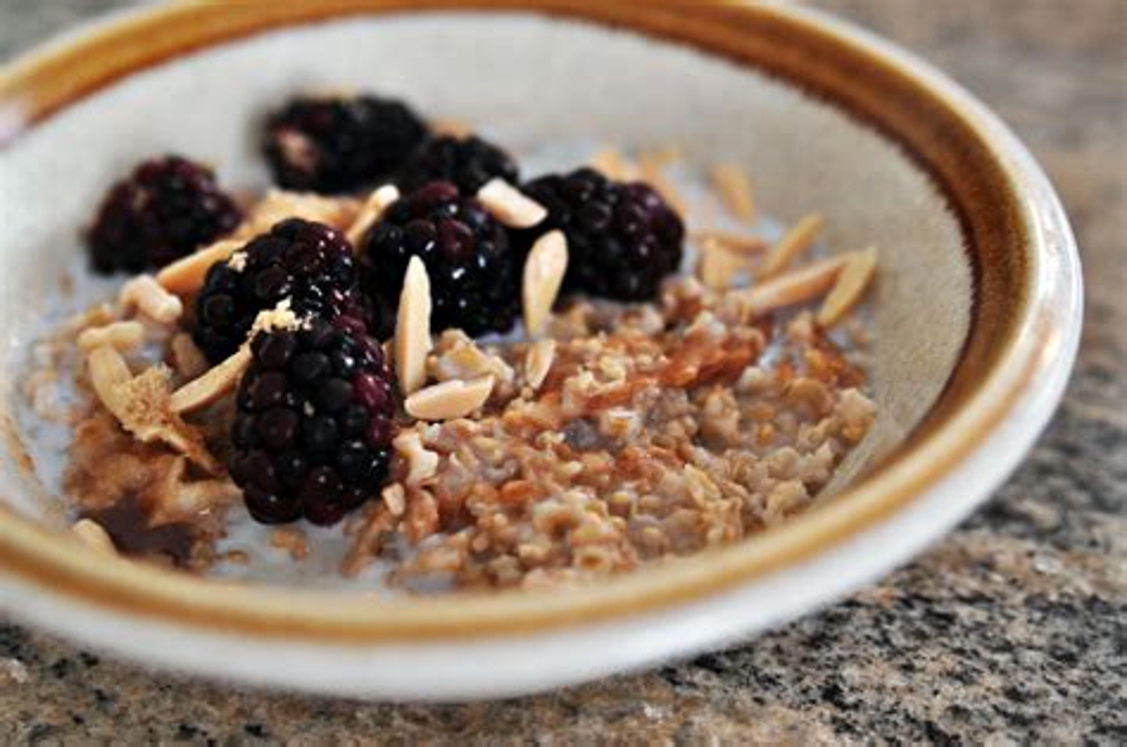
Q1. How much is the width of the blackberry at pixel (312,422)? I need it in centimetres.
A1. 1.9 centimetres

Q2. For this image, determine the depth of the oatmeal.
A. 12.9 centimetres
B. 28.1 centimetres
C. 2.7 centimetres
D. 5.9 centimetres
A2. B

Q3. For a two-finger grasp, how wide is the toasted almond sliver at pixel (412,327)? I need it in centimetres.
A3. 0.4 centimetres

Q4. Work out how long the oatmeal is.
A. 23.7 centimetres
B. 10.9 centimetres
A4. B

Q5. Next: overall length of the toasted almond sliver at pixel (412,327).
A. 4.0 centimetres
B. 1.8 centimetres
A5. B

